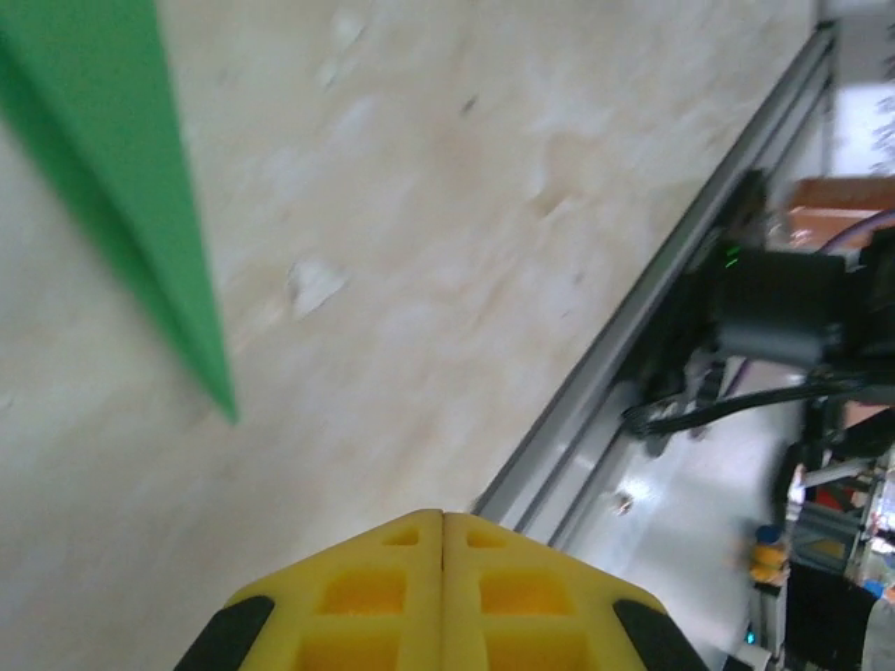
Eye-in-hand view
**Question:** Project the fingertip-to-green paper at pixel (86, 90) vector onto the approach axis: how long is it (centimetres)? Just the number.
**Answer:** 2.6

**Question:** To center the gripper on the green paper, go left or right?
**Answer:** left

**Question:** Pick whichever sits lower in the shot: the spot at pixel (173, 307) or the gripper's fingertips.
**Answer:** the gripper's fingertips

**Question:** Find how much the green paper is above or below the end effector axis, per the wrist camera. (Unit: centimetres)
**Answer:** 7.0 up

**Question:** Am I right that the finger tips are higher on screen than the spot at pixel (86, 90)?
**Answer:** no

